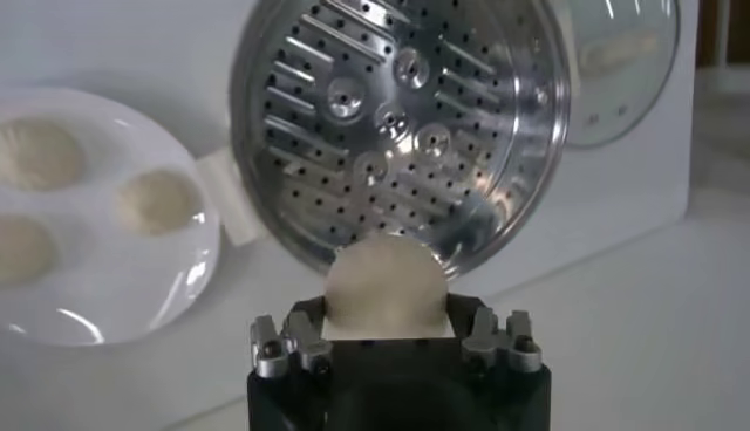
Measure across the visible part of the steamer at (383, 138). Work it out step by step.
True size ≈ 28.9 cm
Opposite edges: (232, 138), (564, 138)
Size in the image = 564 - 232 = 332 px
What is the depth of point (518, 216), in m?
0.364
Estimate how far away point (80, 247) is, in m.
0.480
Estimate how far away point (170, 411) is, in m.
0.584
